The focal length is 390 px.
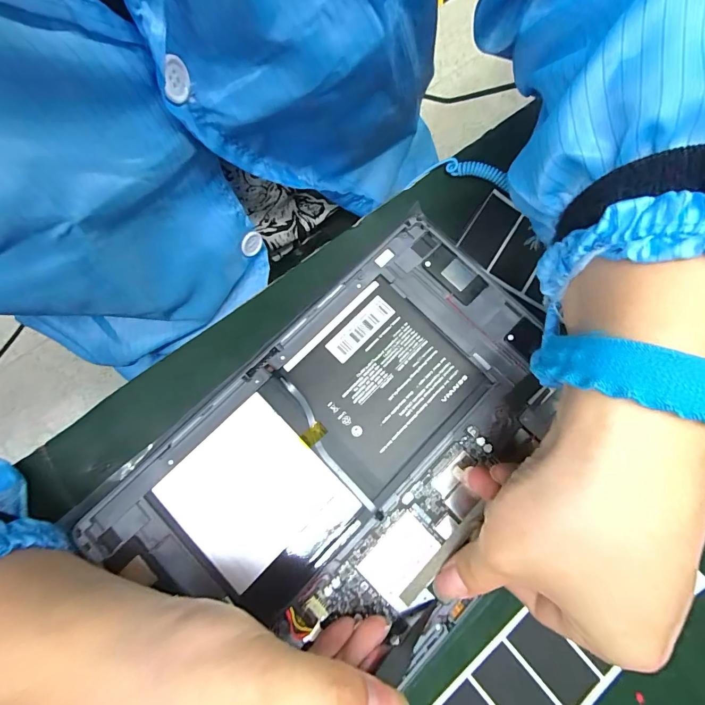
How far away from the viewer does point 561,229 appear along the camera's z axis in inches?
6.98

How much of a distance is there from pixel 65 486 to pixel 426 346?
22.5cm

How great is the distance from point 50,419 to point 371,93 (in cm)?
108.9

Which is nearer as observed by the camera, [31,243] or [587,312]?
[587,312]

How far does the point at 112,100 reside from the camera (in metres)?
0.186

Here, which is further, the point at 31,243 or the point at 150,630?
the point at 31,243

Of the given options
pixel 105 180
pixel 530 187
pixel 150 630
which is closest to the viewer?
pixel 150 630

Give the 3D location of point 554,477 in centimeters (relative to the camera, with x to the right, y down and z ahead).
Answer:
(6.9, 4.3, 13.2)

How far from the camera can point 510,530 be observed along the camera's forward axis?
0.469 feet

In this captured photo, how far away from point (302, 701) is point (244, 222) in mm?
280

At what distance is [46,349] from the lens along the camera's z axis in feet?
3.327

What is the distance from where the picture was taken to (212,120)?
219 millimetres

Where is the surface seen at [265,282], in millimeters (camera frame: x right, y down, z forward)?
(-76, -61, 338)

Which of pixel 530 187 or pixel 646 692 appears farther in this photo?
pixel 646 692

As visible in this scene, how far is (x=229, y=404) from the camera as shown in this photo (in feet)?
0.697

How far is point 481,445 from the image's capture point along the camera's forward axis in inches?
8.31

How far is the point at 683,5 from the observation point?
0.124 meters

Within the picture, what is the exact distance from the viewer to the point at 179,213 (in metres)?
0.254

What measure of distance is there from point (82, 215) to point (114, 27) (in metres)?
0.084

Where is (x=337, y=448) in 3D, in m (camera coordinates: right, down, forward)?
(-0.008, 0.052, 0.208)

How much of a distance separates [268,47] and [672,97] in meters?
0.173

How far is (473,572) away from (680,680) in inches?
6.05

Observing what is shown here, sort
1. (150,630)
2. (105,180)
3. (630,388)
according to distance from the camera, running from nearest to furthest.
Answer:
(630,388), (150,630), (105,180)
